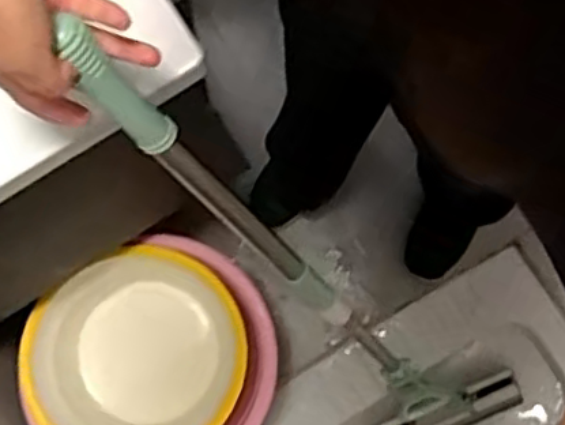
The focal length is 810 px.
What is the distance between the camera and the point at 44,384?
1134mm

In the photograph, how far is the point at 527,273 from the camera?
1383 millimetres

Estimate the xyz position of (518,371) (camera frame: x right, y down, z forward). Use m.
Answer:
(0.411, 0.277, 1.387)

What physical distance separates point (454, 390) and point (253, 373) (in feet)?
1.521

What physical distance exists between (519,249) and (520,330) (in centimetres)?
14.1

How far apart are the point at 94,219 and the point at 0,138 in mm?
307

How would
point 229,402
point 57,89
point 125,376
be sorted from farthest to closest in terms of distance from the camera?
point 125,376 → point 229,402 → point 57,89

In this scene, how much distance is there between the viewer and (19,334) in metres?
1.160

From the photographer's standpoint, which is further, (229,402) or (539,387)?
(539,387)

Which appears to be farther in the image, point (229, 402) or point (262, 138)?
point (262, 138)

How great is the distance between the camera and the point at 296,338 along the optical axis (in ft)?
4.778

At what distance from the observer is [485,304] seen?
1.406 metres

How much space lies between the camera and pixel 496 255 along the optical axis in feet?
4.606

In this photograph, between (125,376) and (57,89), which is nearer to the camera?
(57,89)

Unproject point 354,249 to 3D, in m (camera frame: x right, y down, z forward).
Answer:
(0.131, 0.067, 1.446)

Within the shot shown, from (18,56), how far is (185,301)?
786mm

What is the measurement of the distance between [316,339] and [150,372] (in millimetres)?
350

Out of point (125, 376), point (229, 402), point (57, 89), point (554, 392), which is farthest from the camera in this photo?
point (554, 392)

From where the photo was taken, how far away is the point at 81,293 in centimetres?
119.2

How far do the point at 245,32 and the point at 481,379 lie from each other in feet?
2.413

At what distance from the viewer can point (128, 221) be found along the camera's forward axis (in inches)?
40.41

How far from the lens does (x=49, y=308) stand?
115.9cm

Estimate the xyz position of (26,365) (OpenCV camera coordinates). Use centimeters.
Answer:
(-34.2, 20.5, 113.3)
